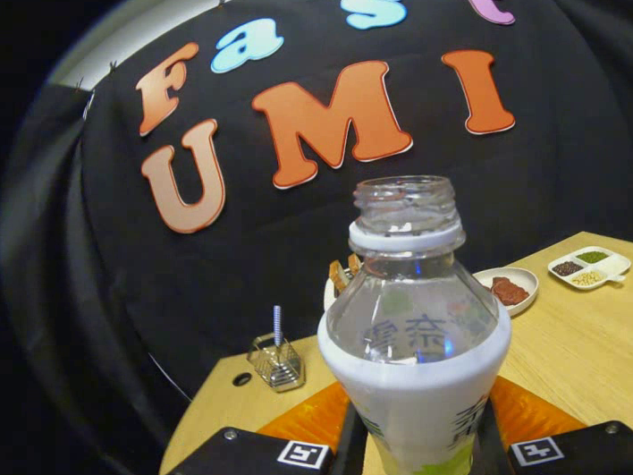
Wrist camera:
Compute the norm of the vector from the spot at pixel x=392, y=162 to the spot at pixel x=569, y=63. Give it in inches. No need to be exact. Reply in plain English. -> The vector from the spot at pixel x=392, y=162 to the spot at pixel x=569, y=63 has a length of 29 inches.
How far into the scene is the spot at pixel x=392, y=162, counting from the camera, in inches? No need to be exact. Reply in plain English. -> The distance between the lens and the spot at pixel x=392, y=162 is 25 inches.
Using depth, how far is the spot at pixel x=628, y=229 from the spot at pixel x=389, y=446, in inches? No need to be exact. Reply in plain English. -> In the real scene, the spot at pixel x=628, y=229 and the spot at pixel x=389, y=446 are separated by 43 inches, point to point.
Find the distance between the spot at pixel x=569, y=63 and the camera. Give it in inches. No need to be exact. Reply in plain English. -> The range from the camera to the spot at pixel x=569, y=63 is 20 inches.
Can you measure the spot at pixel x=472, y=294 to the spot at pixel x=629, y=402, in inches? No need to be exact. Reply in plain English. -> The distance separating the spot at pixel x=472, y=294 and the spot at pixel x=629, y=402 is roughly 13 inches.
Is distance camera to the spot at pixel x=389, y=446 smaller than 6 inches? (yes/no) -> Yes.
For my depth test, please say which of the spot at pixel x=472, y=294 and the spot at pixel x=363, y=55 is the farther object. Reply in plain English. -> Between the spot at pixel x=472, y=294 and the spot at pixel x=363, y=55, the one lying at greater depth is the spot at pixel x=363, y=55.
